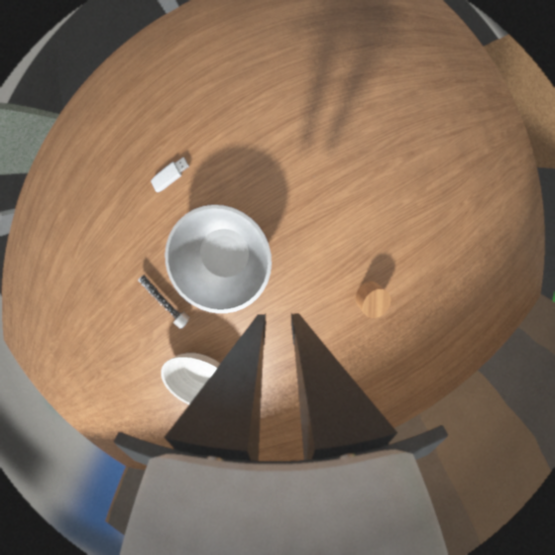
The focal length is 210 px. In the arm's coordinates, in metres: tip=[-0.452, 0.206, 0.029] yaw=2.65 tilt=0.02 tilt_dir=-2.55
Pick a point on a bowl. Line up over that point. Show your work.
Bowl: at (218, 259)
Where the gripper would land: (276, 276)
Gap right in the picture ≈ -0.061 m
Gap up in the picture ≈ 0.022 m
Picture right, in the arm's axes = (cos(yaw), sin(yaw)) = (cos(2.65), sin(2.65)) = (-0.882, 0.472)
Picture up, in the arm's axes = (-sin(yaw), cos(yaw)) = (-0.472, -0.882)
Move = gap right × picture right + gap up × picture up = -0.061 × (-0.882, 0.472) + 0.022 × (-0.472, -0.882) = (0.043, -0.048) m
Target = tip + move = (-0.452, 0.206) + (0.043, -0.048) = (-0.409, 0.158) m
Distance to move = √(0.043² + (-0.048)²) = 0.064 m
Lined up already (within 0.02 m)? 0.064 ≥ 0.02, so no
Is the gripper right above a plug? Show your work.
Plug: at (169, 174)
Where the gripper would land: (276, 276)
Gap right in the picture ≈ -0.108 m
Gap up in the picture ≈ 0.117 m
Picture right, in the arm's axes = (cos(yaw), sin(yaw)) = (cos(2.65), sin(2.65)) = (-0.882, 0.472)
Picture up, in the arm's axes = (-sin(yaw), cos(yaw)) = (-0.472, -0.882)
Move = gap right × picture right + gap up × picture up = -0.108 × (-0.882, 0.472) + 0.117 × (-0.472, -0.882) = (0.040, -0.154) m
Target = tip + move = (-0.452, 0.206) + (0.040, -0.154) = (-0.412, 0.052) m
Distance to move = √(0.040² + (-0.154)²) = 0.159 m
Lined up (within 0.02 m)? 0.159 ≥ 0.02, so no
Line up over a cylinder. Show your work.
Cylinder: at (373, 299)
Where the gripper would land: (276, 276)
Gap right in the picture ≈ 0.105 m
Gap up in the picture ≈ -0.020 m
Picture right, in the arm's axes = (cos(yaw), sin(yaw)) = (cos(2.65), sin(2.65)) = (-0.882, 0.472)
Picture up, in the arm's axes = (-sin(yaw), cos(yaw)) = (-0.472, -0.882)
Move = gap right × picture right + gap up × picture up = 0.105 × (-0.882, 0.472) + (-0.020) × (-0.472, -0.882) = (-0.083, 0.067) m
Target = tip + move = (-0.452, 0.206) + (-0.083, 0.067) = (-0.535, 0.273) m
Distance to move = √((-0.083)² + 0.067²) = 0.107 m
Lined up already (within 0.02 m)? 0.107 ≥ 0.02, so no
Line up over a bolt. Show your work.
Bolt: at (158, 294)
Where the gripper would land: (276, 276)
Gap right in the picture ≈ -0.141 m
Gap up in the picture ≈ -0.015 m
Picture right, in the arm's axes = (cos(yaw), sin(yaw)) = (cos(2.65), sin(2.65)) = (-0.882, 0.472)
Picture up, in the arm's axes = (-sin(yaw), cos(yaw)) = (-0.472, -0.882)
Move = gap right × picture right + gap up × picture up = -0.141 × (-0.882, 0.472) + (-0.015) × (-0.472, -0.882) = (0.131, -0.053) m
Target = tip + move = (-0.452, 0.206) + (0.131, -0.053) = (-0.321, 0.153) m
Distance to move = √(0.131² + (-0.053)²) = 0.141 m
Lined up already (within 0.02 m)? 0.141 ≥ 0.02, so no
